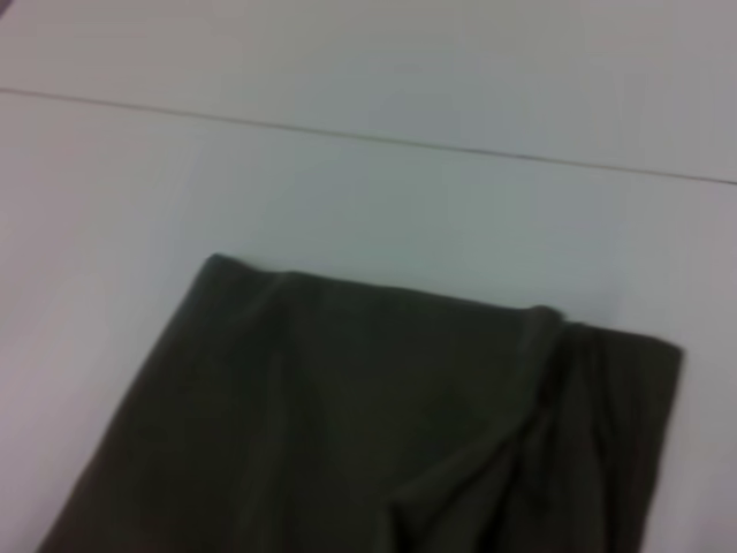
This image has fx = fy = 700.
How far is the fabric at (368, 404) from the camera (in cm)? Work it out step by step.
True size ≈ 28.9 cm
Opposite edges: (122, 404), (670, 404)
Apparent size = 670 - 122 = 548 px
Distance from the camera = focal length * true size / apparent size = 700 * 28.9 / 548 = 36.9 cm
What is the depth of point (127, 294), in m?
0.456
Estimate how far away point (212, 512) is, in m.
0.349
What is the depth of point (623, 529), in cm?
28.1
